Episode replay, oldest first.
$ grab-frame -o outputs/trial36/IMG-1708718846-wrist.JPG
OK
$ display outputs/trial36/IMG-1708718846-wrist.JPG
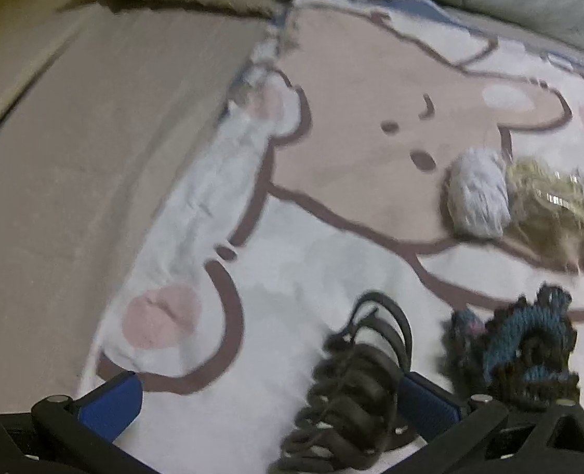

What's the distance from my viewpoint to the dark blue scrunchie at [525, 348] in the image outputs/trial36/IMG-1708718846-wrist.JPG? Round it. 7 inches
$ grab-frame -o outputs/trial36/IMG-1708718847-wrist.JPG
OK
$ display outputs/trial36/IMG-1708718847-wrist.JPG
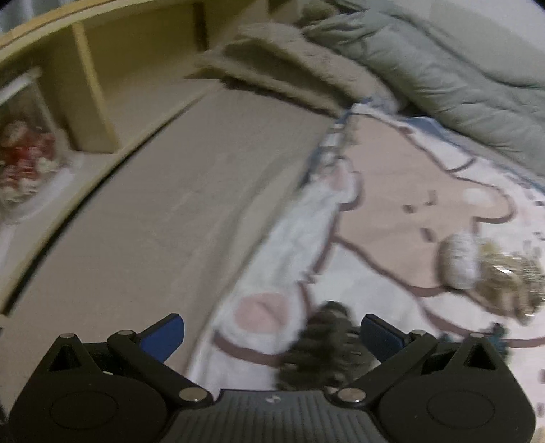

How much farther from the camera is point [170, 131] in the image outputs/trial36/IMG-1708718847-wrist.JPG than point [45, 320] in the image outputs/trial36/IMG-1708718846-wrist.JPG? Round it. 10 inches
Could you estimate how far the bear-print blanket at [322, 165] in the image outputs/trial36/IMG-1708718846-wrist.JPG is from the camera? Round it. 13 inches
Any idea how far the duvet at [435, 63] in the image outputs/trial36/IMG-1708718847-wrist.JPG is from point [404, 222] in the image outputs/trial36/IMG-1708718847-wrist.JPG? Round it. 20 inches
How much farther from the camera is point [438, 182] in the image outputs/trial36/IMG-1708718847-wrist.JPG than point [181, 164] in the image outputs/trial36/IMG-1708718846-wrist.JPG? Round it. 2 inches
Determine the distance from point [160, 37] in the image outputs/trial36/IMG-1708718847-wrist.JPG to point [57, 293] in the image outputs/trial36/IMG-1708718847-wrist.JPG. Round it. 32 inches
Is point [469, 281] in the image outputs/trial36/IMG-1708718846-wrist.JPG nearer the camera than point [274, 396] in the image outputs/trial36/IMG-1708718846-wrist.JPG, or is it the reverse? Point [274, 396] in the image outputs/trial36/IMG-1708718846-wrist.JPG
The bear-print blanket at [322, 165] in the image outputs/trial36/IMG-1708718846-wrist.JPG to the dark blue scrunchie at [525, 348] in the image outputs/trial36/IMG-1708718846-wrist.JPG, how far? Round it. 8 inches
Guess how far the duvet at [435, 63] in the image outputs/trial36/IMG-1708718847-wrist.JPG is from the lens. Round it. 20 inches
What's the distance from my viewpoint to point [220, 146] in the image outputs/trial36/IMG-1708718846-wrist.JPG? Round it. 12 inches
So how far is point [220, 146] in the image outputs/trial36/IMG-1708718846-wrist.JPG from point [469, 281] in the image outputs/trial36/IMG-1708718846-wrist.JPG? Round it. 9 inches
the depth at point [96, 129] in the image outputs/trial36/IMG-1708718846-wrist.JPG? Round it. 15 inches
